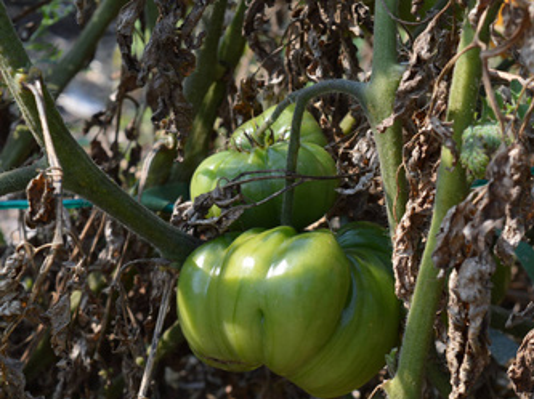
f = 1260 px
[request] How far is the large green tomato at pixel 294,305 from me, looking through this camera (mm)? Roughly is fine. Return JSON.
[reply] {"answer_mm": 552}
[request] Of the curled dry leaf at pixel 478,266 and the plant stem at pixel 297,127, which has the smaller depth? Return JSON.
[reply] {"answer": "curled dry leaf"}
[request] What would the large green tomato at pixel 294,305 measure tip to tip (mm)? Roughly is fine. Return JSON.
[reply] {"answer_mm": 101}
